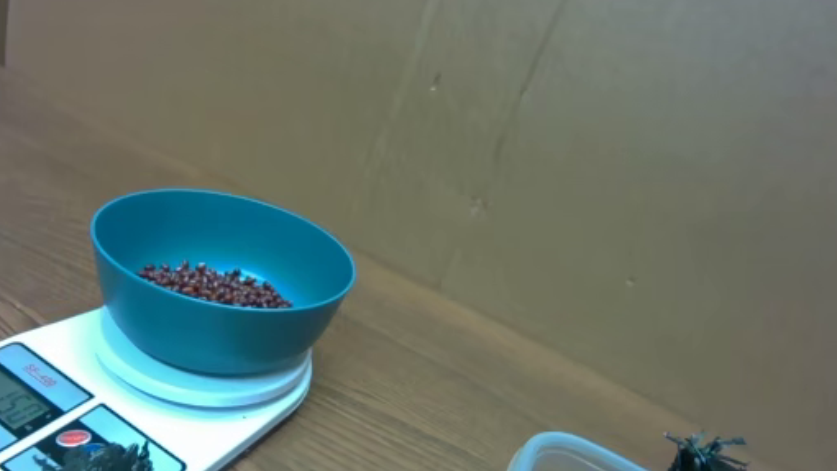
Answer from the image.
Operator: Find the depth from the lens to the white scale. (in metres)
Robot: It's 0.301 m away.
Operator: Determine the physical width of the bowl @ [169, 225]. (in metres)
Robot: About 0.137 m, judging by the image.
